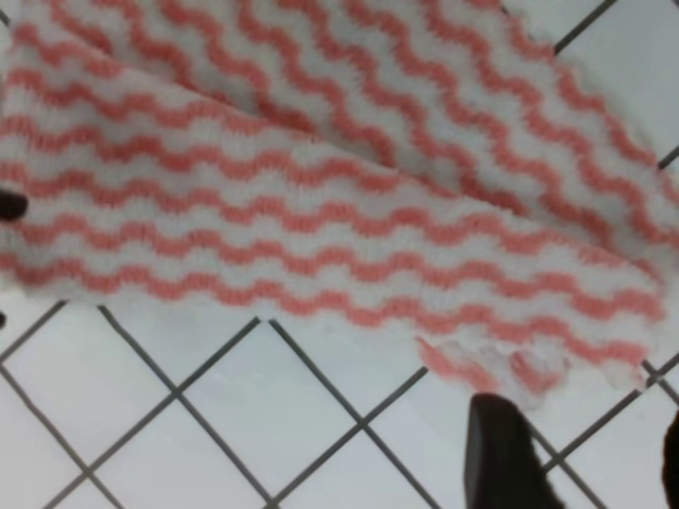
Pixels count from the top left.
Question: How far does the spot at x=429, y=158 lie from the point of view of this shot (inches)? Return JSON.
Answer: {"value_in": 7.9}

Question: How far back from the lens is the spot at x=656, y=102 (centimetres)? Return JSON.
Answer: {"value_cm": 19.9}

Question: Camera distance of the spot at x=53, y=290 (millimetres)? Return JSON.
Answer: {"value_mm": 213}

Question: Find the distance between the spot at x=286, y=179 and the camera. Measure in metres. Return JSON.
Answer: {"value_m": 0.197}

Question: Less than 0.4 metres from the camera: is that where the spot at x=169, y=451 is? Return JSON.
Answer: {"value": true}

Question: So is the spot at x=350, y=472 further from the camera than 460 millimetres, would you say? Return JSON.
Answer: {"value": false}

